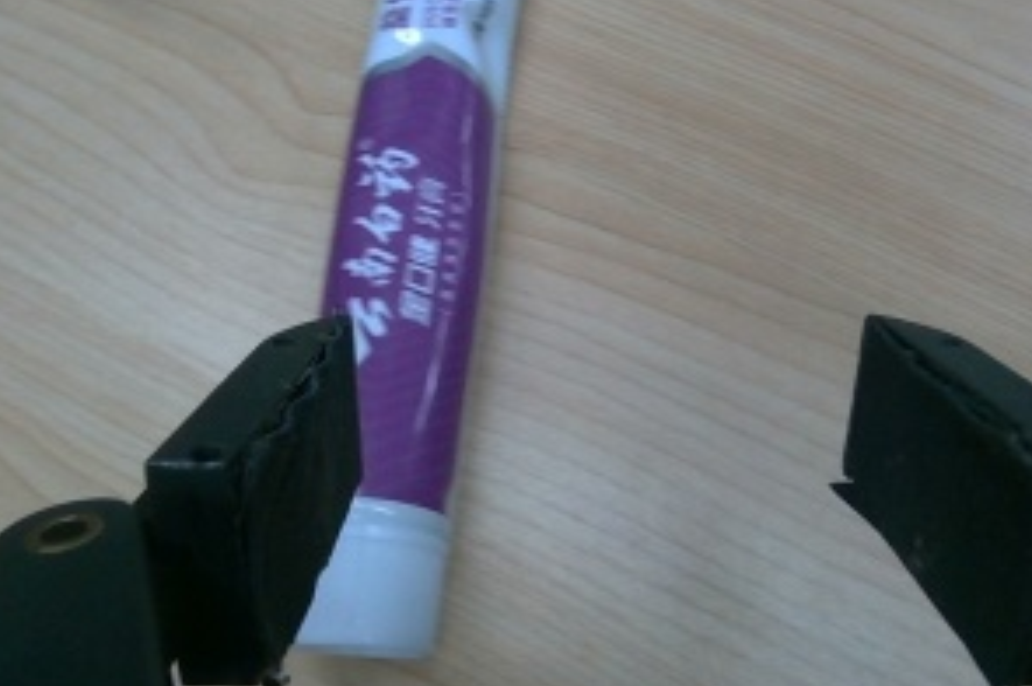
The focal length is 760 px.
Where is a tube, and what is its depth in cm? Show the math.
Pixel: (404, 267)
Endpoints: (330, 272), (476, 291)
Apparent span = √((476 - 330)² + (291 - 272)²) = 147 px
Physical span ≈ 3.0 cm
Distance from the camera = focal length · physical span / apparent span = 760 · 3.0 / 147 = 15.5 cm
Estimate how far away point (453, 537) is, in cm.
15.6
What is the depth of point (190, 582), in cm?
6.5
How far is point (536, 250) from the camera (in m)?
0.18
